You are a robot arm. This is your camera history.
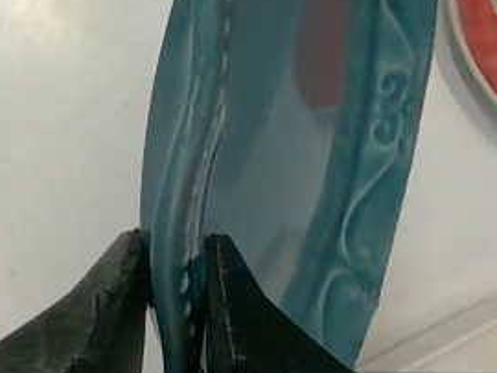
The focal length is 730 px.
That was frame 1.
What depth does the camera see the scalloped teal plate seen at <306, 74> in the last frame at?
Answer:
7 in
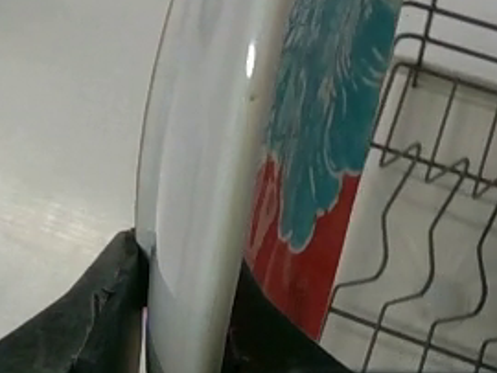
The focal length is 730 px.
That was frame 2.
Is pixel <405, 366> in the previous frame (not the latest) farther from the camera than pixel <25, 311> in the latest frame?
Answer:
nope
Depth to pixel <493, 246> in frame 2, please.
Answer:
18 in
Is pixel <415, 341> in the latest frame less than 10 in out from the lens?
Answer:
nope
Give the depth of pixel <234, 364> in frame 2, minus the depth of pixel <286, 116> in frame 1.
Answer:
-4 in
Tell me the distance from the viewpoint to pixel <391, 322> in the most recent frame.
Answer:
18 in
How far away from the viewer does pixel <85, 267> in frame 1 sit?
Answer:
15 in
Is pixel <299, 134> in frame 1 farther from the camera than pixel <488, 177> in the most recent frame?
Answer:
nope
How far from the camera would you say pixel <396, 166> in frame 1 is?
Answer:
9 in
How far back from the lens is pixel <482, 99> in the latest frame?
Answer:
19 in
